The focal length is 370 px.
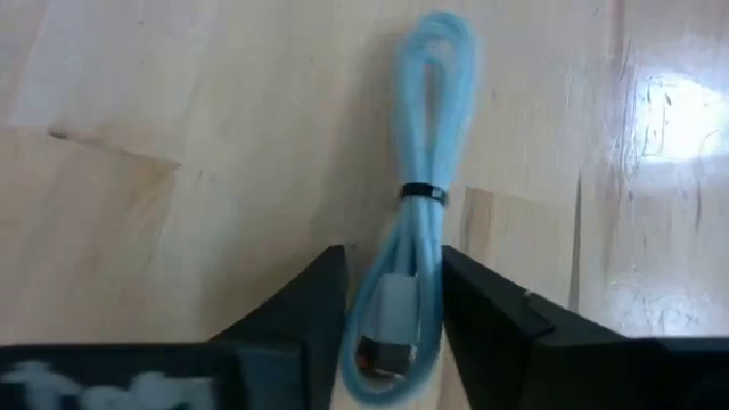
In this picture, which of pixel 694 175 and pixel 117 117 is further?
pixel 694 175

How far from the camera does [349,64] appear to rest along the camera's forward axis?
112 millimetres

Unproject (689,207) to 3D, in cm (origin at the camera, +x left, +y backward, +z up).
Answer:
(-12.2, -13.7, -0.2)

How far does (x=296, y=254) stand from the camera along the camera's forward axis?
0.329 ft

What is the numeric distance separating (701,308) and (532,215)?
0.074m

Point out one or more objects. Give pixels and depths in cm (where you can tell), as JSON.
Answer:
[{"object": "wooden table", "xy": [170, 114], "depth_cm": 9.8}, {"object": "light-blue USB cable", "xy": [424, 171]}]

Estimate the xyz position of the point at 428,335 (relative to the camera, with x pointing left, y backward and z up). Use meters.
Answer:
(-0.016, -0.088, -0.032)

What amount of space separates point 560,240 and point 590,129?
0.141ft

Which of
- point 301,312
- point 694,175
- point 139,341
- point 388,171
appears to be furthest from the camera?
point 694,175

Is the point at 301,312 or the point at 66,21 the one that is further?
the point at 66,21

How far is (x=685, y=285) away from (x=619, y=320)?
0.107 ft

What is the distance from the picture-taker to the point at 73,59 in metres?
0.095

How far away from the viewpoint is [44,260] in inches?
3.41

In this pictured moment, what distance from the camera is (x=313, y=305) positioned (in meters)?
0.070

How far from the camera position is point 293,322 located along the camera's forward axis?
63 mm

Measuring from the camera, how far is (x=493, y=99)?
0.123 metres

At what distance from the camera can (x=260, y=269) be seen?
97 mm

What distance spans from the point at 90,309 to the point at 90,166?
35mm
